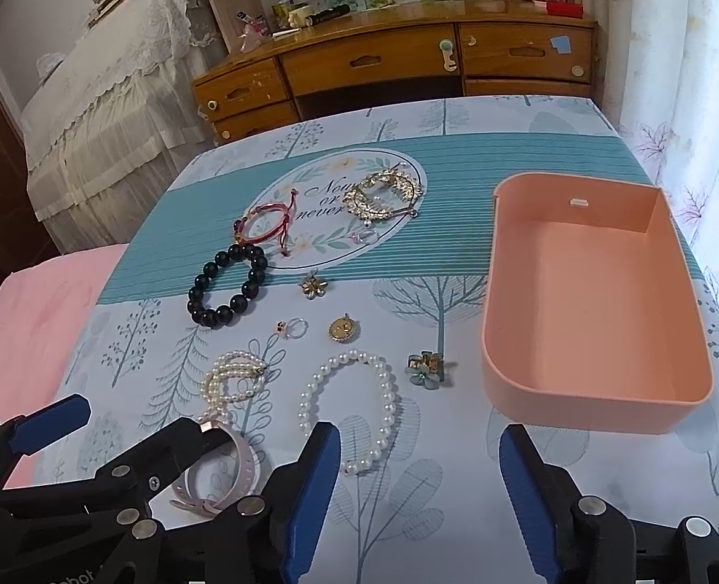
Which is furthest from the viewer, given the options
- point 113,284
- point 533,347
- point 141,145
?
point 141,145

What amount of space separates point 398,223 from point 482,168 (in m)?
0.111

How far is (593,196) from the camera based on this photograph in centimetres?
24.0

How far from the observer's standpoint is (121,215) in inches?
57.31

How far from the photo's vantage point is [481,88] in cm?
85.9

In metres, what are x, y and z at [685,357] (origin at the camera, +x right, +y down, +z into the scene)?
(0.186, 0.032, 0.154)

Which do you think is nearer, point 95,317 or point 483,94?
point 95,317

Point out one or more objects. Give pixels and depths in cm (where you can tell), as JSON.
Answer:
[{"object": "pearl bracelet", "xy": [349, 411]}, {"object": "empty pink tray", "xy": [592, 313], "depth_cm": 21.3}]

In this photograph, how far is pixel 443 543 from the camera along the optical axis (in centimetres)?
15.7

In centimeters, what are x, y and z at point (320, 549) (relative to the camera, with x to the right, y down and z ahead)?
(-2.7, 14.0, 17.3)

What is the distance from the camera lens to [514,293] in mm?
240

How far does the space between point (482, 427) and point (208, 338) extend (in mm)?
232

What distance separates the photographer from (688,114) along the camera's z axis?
1.046 ft

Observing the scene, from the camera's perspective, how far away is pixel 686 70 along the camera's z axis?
285 mm

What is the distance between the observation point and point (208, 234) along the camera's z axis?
41.8 cm

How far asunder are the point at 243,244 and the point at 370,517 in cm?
28.4

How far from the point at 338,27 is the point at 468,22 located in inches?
15.10

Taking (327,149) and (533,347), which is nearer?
(533,347)
